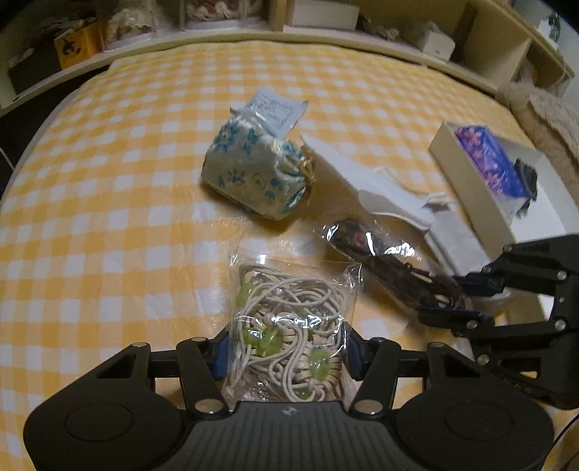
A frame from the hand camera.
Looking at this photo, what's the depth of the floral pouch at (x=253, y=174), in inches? 7.5 inches
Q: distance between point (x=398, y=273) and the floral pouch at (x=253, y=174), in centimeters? 12.8 centimeters
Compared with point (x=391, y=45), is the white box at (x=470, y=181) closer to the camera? yes
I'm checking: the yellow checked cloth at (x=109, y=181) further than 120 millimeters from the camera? yes
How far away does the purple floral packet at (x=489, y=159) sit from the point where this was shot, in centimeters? 23.9 centimeters
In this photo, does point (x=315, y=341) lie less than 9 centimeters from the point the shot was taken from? no
